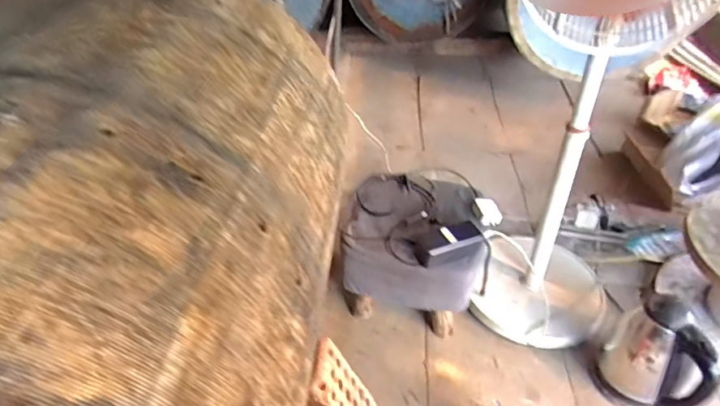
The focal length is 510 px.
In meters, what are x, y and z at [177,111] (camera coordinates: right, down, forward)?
(-0.200, -0.100, 0.561)

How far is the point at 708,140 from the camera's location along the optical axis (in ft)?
4.931

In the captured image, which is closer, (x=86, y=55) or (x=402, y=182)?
(x=86, y=55)

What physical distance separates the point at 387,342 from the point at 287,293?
63.6 centimetres

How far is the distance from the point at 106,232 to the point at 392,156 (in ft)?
4.097

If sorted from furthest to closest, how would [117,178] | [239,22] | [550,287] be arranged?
[550,287], [239,22], [117,178]

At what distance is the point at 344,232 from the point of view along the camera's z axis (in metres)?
1.065

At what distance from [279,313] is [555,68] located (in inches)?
66.11

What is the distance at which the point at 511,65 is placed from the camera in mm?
2008

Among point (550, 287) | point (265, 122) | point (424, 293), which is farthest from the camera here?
point (550, 287)

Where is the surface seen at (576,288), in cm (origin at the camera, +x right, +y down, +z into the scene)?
(49.7, 19.7, 117.8)

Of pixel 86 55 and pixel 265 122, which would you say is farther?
pixel 265 122

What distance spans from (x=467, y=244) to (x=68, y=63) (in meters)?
0.711

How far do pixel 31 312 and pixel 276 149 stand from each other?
1.183 ft

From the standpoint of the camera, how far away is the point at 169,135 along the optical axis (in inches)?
20.99

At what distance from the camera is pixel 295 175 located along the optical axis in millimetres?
674

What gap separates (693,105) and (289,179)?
66.41 inches

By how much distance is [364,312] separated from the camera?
3.889 feet

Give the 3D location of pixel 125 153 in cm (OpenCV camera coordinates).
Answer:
(-22.3, -4.7, 48.7)

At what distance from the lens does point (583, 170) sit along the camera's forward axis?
141.6 cm

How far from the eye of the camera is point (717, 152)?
150.5 cm

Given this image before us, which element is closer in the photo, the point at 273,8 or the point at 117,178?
the point at 117,178

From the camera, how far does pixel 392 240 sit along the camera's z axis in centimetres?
102.8
